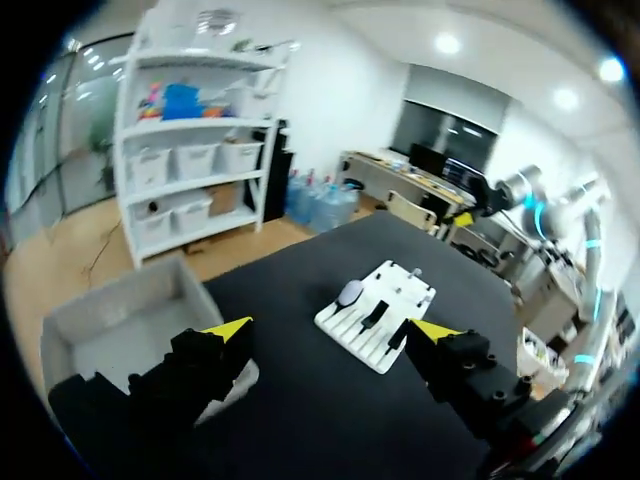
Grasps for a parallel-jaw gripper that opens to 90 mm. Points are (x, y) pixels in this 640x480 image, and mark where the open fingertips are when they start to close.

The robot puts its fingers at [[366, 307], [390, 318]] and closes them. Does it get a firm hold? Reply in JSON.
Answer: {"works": true}

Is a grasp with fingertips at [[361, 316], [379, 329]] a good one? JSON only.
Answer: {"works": true}

